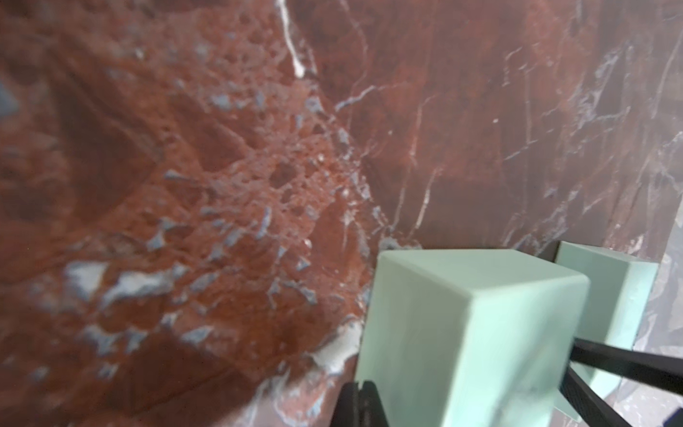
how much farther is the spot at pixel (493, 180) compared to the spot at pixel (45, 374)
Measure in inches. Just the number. 2.9
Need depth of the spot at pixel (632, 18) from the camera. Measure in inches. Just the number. 7.3
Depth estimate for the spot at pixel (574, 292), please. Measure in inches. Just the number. 4.9
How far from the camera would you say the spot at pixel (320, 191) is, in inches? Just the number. 3.5
